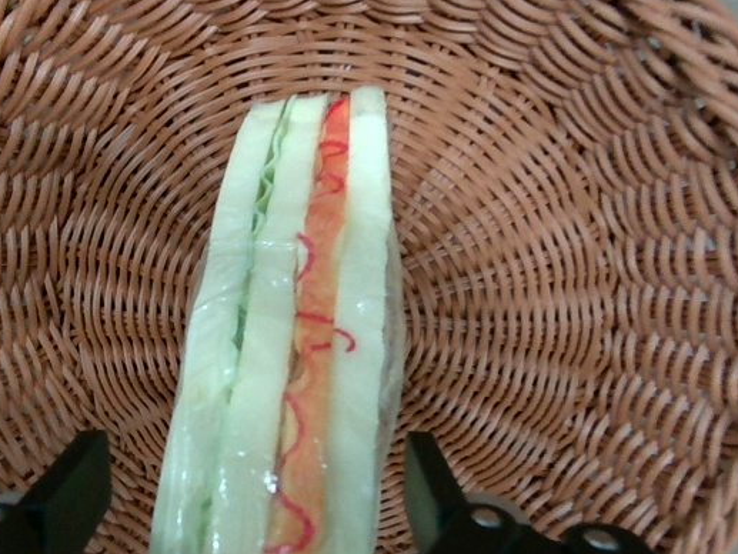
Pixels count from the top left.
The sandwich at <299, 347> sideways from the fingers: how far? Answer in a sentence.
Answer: The lateral move that lines the hand up with the sandwich at <299, 347> is 1.1 centimetres right.
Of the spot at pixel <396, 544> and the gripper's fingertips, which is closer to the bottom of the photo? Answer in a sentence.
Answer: The spot at pixel <396, 544> is closer to the bottom edge than the gripper's fingertips.
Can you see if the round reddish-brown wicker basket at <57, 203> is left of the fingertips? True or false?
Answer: true
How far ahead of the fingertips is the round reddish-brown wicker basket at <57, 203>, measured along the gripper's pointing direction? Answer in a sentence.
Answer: Along the tool axis, the round reddish-brown wicker basket at <57, 203> sits beyond the tool tip by 6.1 centimetres.
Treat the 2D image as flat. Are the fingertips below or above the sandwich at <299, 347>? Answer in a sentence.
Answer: The fingertips appear below the sandwich at <299, 347> in the 2D image.
